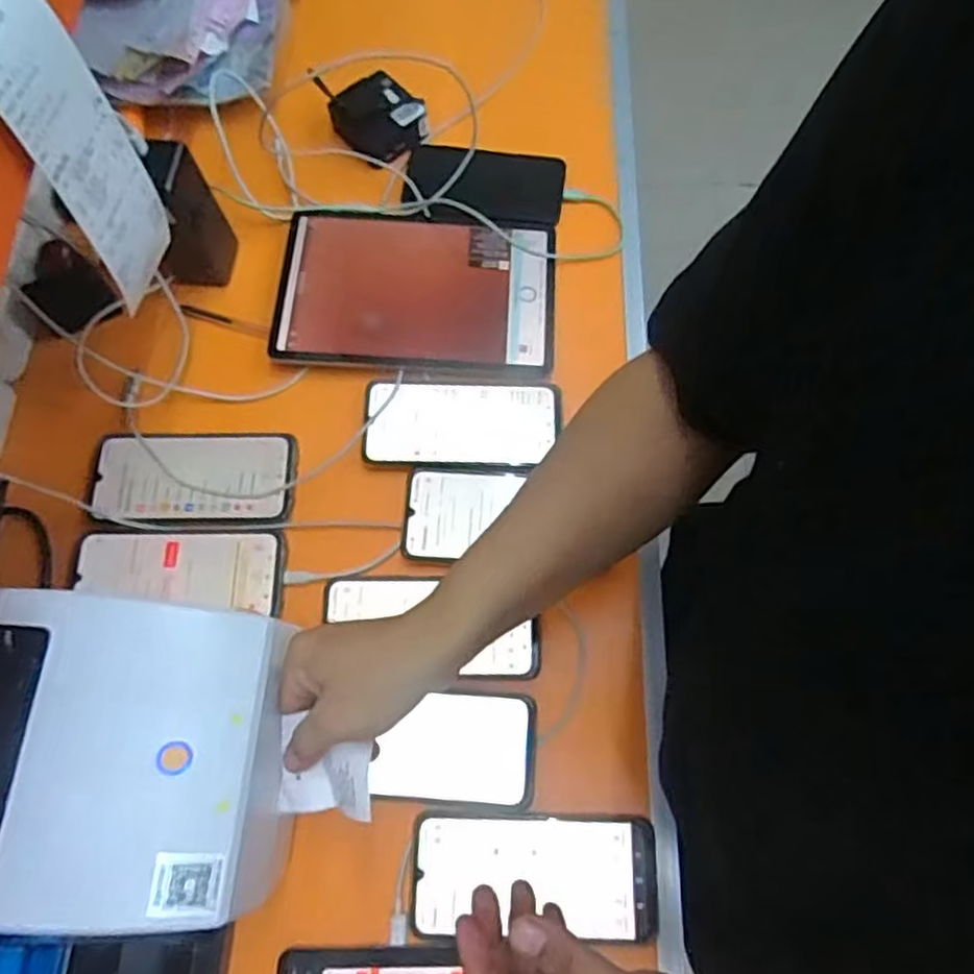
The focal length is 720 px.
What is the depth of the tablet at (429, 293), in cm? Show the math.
Edges: (278, 289), (554, 302)
Physical span across the view ≈ 25.7 cm
Span in the image = √((554 - 278)² + (302 - 289)²) = 276 px
Depth = focal length × physical span / span in the image = 720 × 25.7 / 276 = 67.0 cm
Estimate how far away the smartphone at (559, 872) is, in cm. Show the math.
Edges: (412, 877), (656, 881)
Physical span across the view ≈ 17.4 cm
Span in the image = √((656 - 412)² + (881 - 877)²) = 244 px
Depth = focal length × physical span / span in the image = 720 × 17.4 / 244 = 51.3 cm
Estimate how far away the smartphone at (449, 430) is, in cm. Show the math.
Edges: (366, 423), (559, 426)
Physical span across the view ≈ 16.9 cm
Span in the image = √((559 - 366)² + (426 - 423)²) = 193 px
Depth = focal length × physical span / span in the image = 720 × 16.9 / 193 = 63.0 cm
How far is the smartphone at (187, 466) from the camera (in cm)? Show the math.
Edges: (93, 479), (294, 478)
Physical span across the view ≈ 17.3 cm
Span in the image = √((294 - 93)² + (479 - 478)²) = 201 px
Depth = focal length × physical span / span in the image = 720 × 17.3 / 201 = 62.0 cm
